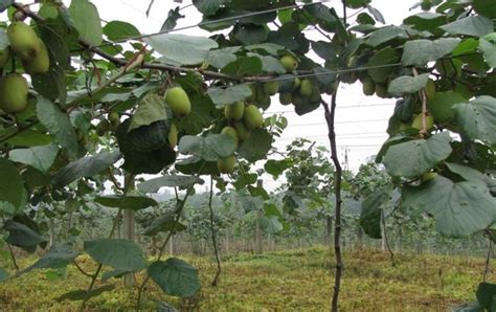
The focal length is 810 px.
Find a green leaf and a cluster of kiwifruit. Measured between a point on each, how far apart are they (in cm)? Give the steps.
Green leaf: at (182, 48), depth ~ 158.3 cm
Cluster of kiwifruit: at (239, 128), depth ~ 185.9 cm
Gap in the image plane ~ 18.2 cm
Depth gap = 185.9 - 158.3 = 27.6 cm
Straight-line distance = sqrt(gap in the image plane**2 + depth gap**2) = sqrt(18.2**2 + 27.6**2) = 33.1 cm
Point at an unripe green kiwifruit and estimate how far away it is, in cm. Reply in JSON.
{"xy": [23, 40], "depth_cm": 139.3}
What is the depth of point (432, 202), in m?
1.535
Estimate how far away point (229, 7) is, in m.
2.048
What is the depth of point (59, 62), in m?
1.471
